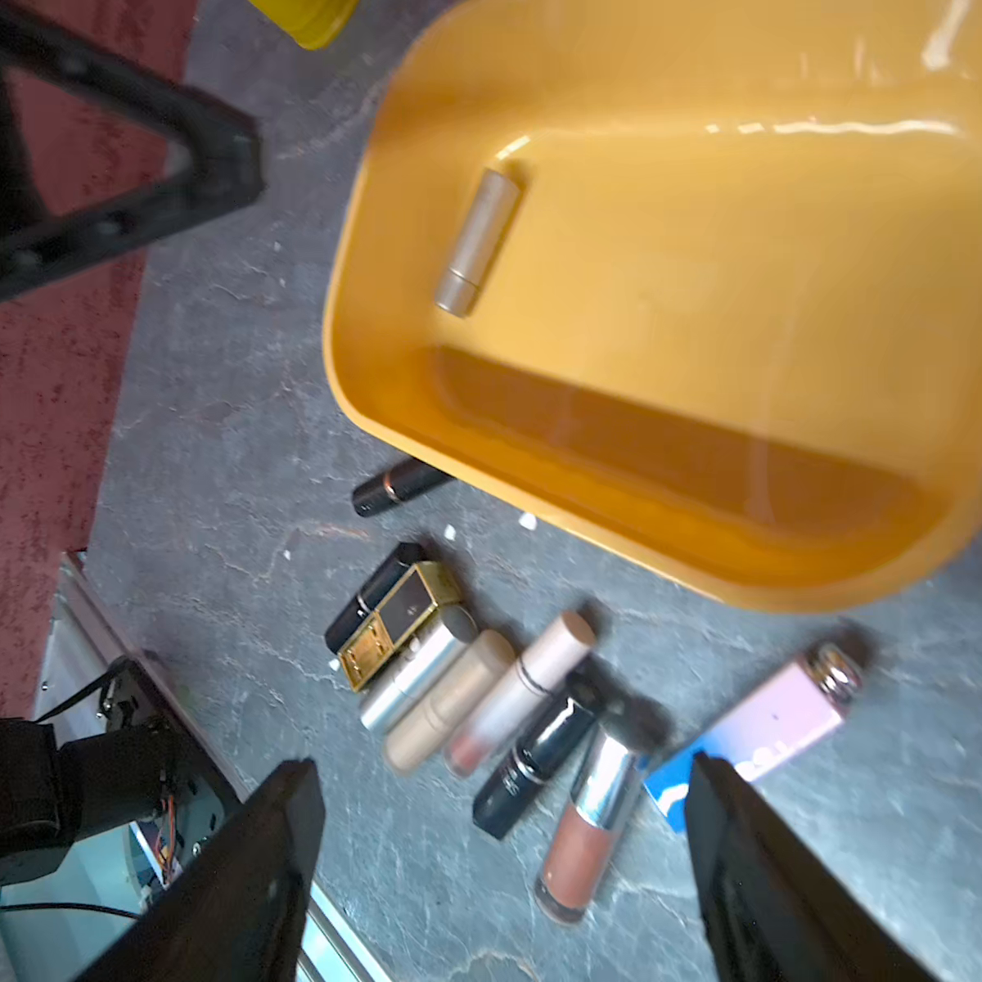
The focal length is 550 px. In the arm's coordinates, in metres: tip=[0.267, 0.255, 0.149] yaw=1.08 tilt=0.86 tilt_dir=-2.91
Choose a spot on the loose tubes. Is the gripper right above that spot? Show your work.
Loose tubes: at (452, 697)
Going straight down, the gripper lands at: (727, 674)
Error right in the image ≈ -0.118 m
Error up in the image ≈ -0.020 m
Image right, in the arm's axes = (cos(yaw), sin(yaw)) = (cos(1.08), sin(1.08)) = (0.471, 0.882)
Image up, in the arm's axes = (-sin(yaw), cos(yaw)) = (-0.882, 0.471)
Move = error right × image right + error up × image up = -0.118 × (0.471, 0.882) + (-0.020) × (-0.882, 0.471) = (-0.038, -0.113) m
Goal = tip + move = (0.267, 0.255) + (-0.038, -0.113) = (0.229, 0.142) m
Length of the move = √((-0.038)² + (-0.113)²) = 0.119 m
Lined up (within 0.02 m)? 0.119 ≥ 0.02, so no
